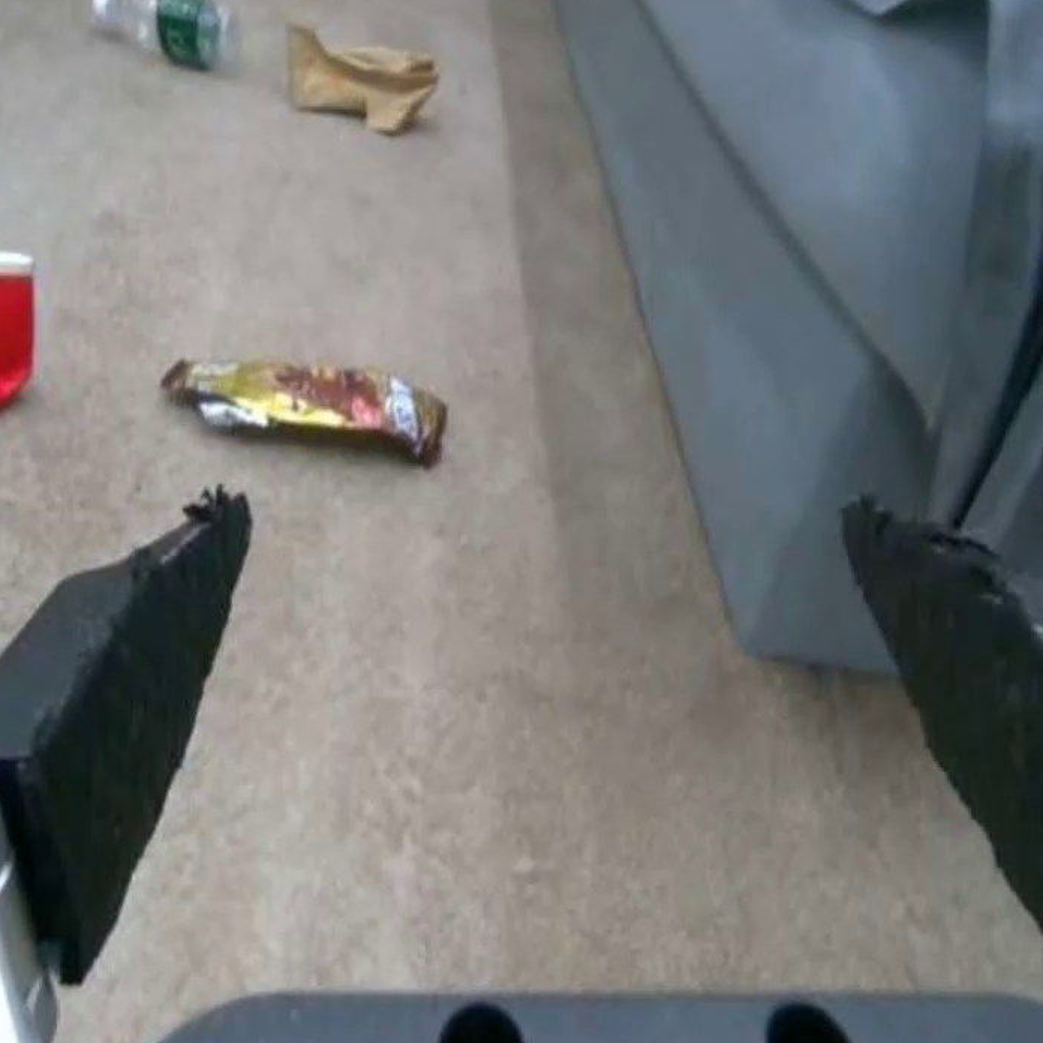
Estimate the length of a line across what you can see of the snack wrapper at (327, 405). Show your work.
Real span ≈ 20.5 cm
Endpoints: (164, 376), (446, 427)
Span in pixels = sqrt((446 - 164)^2 + (427 - 376)^2) = 287 px
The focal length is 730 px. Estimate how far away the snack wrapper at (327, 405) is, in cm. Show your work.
Depth = focal length * real span / span in pixels = 730 * 20.5 / 287 = 52.1 cm
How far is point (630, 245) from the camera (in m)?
0.80
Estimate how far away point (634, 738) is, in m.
0.43
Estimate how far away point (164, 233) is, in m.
0.67
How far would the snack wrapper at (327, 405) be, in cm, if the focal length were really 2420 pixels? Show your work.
Depth = focal length * real span / span in pixels = 2420 * 20.5 / 287 = 172.9 cm
